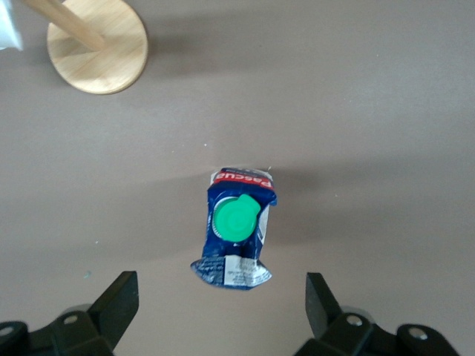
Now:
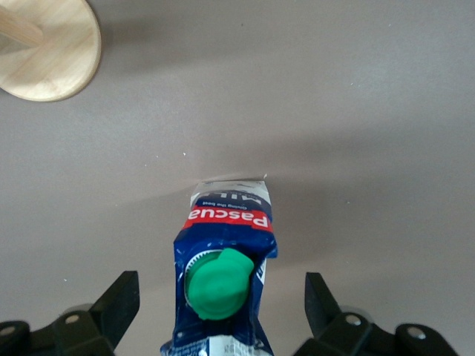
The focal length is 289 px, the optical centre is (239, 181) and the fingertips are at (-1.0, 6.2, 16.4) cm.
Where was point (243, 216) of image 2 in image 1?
[254, 179]
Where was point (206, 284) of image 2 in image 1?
[227, 217]
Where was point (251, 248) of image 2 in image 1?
[259, 197]
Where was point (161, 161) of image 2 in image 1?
[186, 149]
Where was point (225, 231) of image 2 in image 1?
[242, 186]
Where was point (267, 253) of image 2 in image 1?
[269, 202]
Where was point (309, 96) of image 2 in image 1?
[309, 105]
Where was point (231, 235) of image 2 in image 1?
[246, 189]
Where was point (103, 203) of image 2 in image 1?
[135, 180]
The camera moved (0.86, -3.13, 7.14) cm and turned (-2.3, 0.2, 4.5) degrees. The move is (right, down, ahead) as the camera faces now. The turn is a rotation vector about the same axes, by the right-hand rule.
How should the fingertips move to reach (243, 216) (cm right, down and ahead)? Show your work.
In image 1: (254, 179)
Lens distortion: small
Without the rotation = (254, 179) rotated by (2.3, -0.2, -4.5) degrees = (252, 166)
Shift in y = 166 - 216 = -50 px
Pixels from centre = 166 - 181 = -15 px
Depth = (focal length * move down - pixels from centre * move ahead) / shift = (289 * (-3.13) - (-15) * 7.14) / (-50) = (-904.57 - (-107.1)) / (-50) = -797.47 / (-50) = 15.9 cm
Right of the camera = (x - centre x) * depth / focal length = (243 - 239) * 15.9 / 289 = 0.2 cm
Down from the camera = (y - centre y) * depth / focal length = (216 - 181) * 15.9 / 289 = 1.9 cm
From the fingertips = (right, down, depth) - fingertips = (0.2, 1.9, 15.9) - (-1.0, 6.2, 16.4) = (1.2, -4.3, -0.5) cm
Between the fingers? no
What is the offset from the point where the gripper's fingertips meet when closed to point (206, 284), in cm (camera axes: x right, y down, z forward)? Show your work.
In image 1: (227, 217)
Lens distortion: small
Without the rotation = (227, 217) rotated by (2.3, -0.2, -4.5) degrees = (228, 206)
Shift in y = 206 - 284 = -78 px
Pixels from centre = 206 - 181 = 25 px
Depth = (focal length * move down - pixels from centre * move ahead) / shift = (289 * (-3.13) - 25 * 7.14) / (-78) = (-904.57 - 178.5) / (-78) = -1083.07 / (-78) = 13.9 cm
Right of the camera = (x - centre x) * depth / focal length = (206 - 239) * 13.9 / 289 = -1.6 cm
Down from the camera = (y - centre y) * depth / focal length = (284 - 181) * 13.9 / 289 = 5.0 cm
From the fingertips = (right, down, depth) - fingertips = (-1.6, 5.0, 13.9) - (-1.0, 6.2, 16.4) = (-0.6, -1.2, -2.5) cm
Between the fingers? maybe
